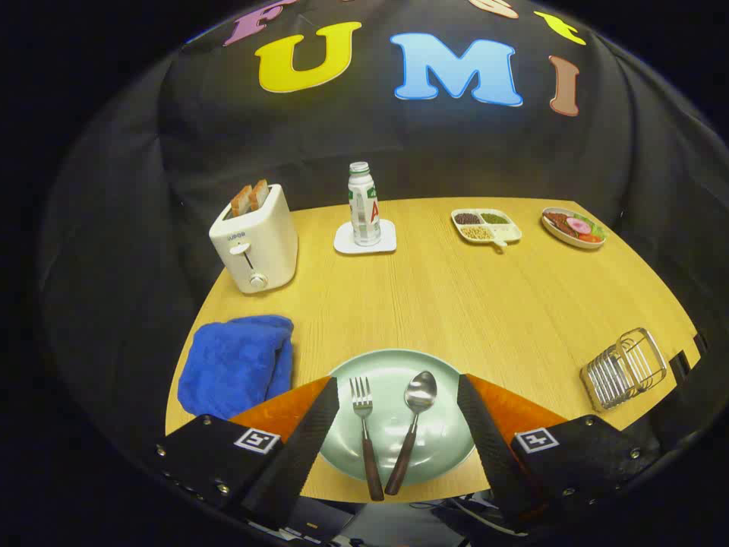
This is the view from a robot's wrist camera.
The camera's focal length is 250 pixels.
Prompt: Depth reading at the point at (293,174)?
Response: approx. 23.9in

Prompt: What's the range from the camera to the white toaster at (255,239)?
Response: approx. 14.1in

Prompt: Need to know if the spoon at (414,422) is further from the camera than the white coaster at (345,241).
Response: nope

Prompt: Depth of the wooden table at (489,303) from the viewer?
Response: approx. 14.4in

Prompt: From the camera's point of view, is the bottle at (363,204) more than 8in away?
Response: yep

Prompt: what depth is the point at (260,396) at
Response: approx. 8.9in

Prompt: What is the Euclidean distance between the fork at (365,429) and the bottle at (363,204)?
Response: approx. 16.9in

